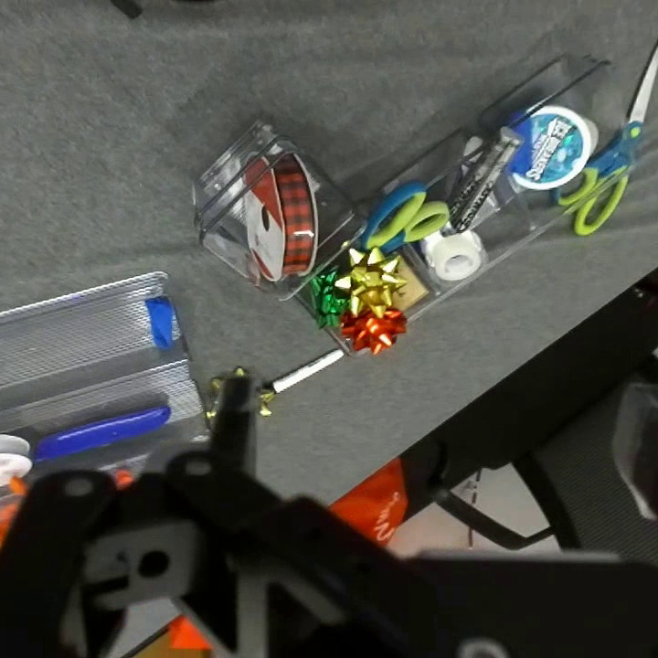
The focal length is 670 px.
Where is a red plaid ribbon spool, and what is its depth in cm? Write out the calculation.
Position in the image: (281, 227)
Endpoints: (277, 161), (285, 276)
Apparent span = sqrt((285 - 277)^2 + (276 - 161)^2) = 115 px
Real span ≈ 8.5 cm
Distance = focal length * real span / apparent span = 670 * 8.5 / 115 = 49.5 cm
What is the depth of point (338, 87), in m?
0.56
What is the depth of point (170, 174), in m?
0.56
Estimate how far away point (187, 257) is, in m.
0.62
